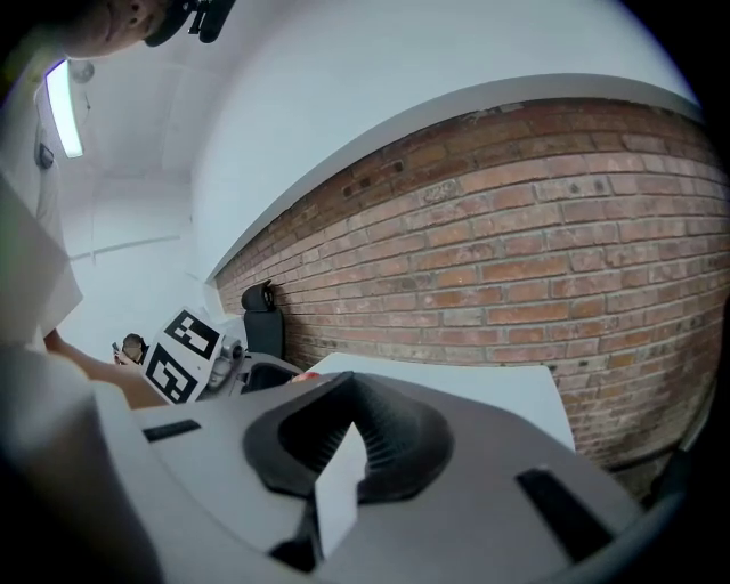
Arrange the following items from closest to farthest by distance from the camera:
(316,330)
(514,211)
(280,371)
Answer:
(280,371) → (514,211) → (316,330)

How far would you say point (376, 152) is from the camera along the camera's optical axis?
0.445 m

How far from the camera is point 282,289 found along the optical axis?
889 millimetres

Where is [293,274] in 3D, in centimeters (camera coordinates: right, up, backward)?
(-33.5, 8.3, -80.3)

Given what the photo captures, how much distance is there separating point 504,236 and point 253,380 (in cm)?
56.4

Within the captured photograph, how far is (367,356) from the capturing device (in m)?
0.658

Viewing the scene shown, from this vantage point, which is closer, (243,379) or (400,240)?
(243,379)

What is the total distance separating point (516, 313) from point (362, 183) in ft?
1.916

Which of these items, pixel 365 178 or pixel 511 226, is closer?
pixel 511 226

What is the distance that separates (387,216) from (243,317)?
1130mm

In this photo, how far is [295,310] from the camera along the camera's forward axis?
0.858m

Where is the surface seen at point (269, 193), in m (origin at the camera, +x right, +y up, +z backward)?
(-0.352, 0.372, -0.556)

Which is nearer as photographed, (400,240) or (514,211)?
(514,211)

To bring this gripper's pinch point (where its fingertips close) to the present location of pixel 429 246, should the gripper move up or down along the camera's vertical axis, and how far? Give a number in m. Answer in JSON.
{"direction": "up", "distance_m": 0.175}

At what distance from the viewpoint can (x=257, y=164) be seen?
0.568m

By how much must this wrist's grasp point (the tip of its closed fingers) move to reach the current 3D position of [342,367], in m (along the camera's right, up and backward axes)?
(-0.069, -0.240, -0.518)

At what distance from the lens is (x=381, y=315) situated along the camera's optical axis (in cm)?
58.3

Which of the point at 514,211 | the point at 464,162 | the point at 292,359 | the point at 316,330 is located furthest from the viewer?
the point at 292,359

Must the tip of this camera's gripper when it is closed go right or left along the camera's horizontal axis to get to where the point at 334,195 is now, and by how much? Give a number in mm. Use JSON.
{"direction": "left", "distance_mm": 93}

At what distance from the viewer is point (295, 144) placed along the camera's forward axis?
0.434 metres

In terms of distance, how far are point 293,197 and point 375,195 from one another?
0.319 m

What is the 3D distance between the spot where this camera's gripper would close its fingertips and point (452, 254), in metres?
0.423

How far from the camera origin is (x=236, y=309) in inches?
58.09

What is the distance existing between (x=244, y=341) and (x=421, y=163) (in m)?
1.348

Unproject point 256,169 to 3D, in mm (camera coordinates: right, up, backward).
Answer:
(-457, 523, -578)

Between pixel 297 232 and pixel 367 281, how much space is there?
411 millimetres

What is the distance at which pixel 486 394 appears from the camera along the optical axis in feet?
1.076
